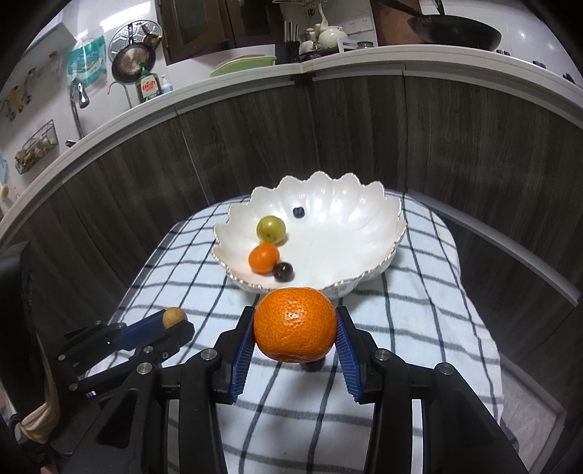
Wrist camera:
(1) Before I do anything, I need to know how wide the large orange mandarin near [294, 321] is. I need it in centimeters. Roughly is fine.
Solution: about 4 cm
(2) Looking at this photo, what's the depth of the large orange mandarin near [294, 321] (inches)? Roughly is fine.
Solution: about 4 in
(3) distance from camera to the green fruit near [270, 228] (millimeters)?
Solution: about 352 mm
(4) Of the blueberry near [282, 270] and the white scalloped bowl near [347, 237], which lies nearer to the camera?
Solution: the blueberry
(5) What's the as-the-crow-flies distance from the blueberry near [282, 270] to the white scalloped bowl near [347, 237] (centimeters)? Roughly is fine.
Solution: about 13 cm
